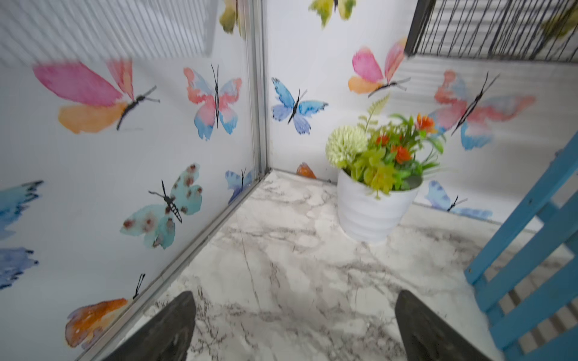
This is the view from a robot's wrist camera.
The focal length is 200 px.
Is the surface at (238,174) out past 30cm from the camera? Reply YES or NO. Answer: YES
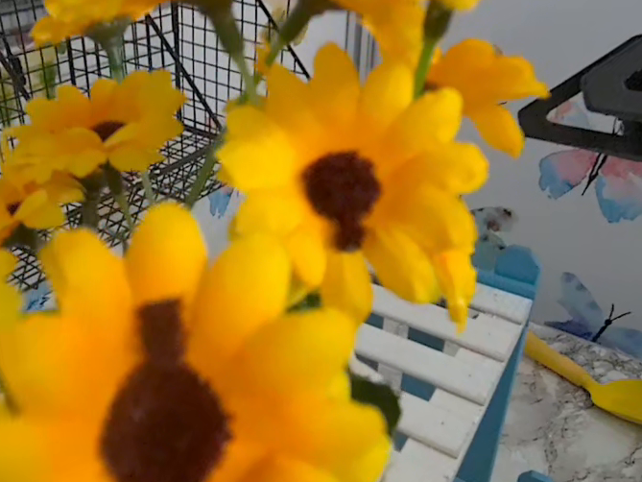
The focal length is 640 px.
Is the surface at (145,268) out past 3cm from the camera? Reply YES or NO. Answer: YES
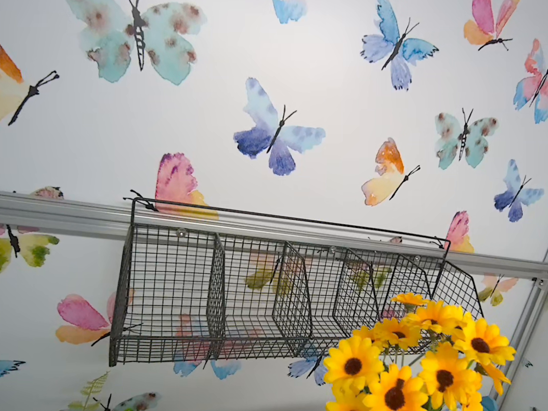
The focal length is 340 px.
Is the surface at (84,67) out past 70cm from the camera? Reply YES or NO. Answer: NO
